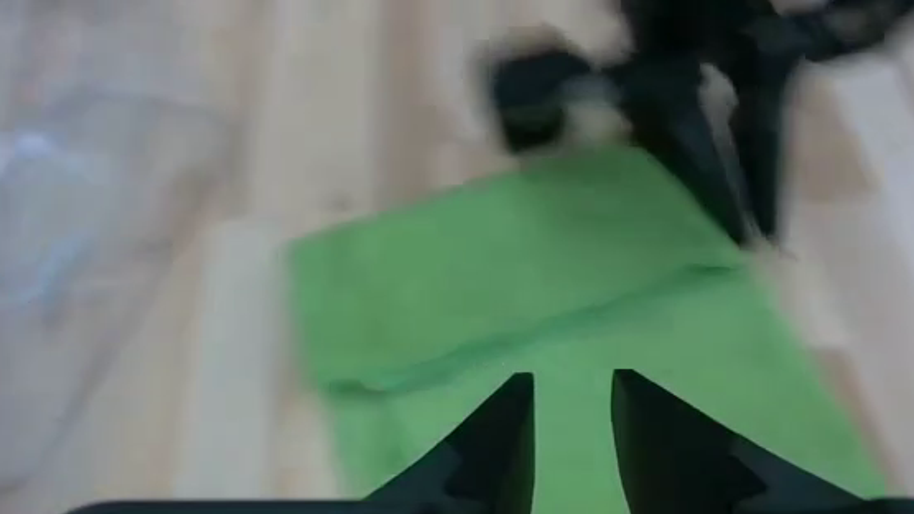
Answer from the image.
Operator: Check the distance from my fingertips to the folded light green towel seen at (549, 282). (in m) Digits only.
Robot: 0.154
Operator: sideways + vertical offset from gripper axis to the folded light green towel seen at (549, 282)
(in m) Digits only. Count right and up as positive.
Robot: (0.003, -0.025)
